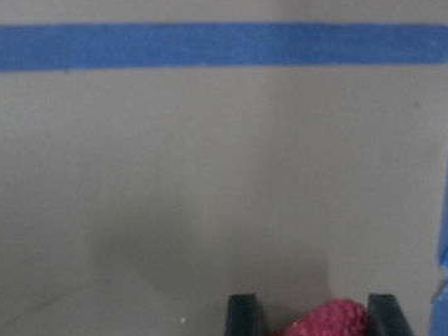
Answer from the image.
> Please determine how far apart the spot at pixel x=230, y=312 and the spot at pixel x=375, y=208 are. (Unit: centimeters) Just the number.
5
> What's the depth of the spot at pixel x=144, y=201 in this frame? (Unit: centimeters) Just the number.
14
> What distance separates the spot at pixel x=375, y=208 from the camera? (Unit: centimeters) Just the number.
15
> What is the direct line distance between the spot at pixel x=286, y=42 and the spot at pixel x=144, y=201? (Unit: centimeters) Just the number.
5
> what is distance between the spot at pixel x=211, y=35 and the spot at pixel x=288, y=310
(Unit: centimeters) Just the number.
8
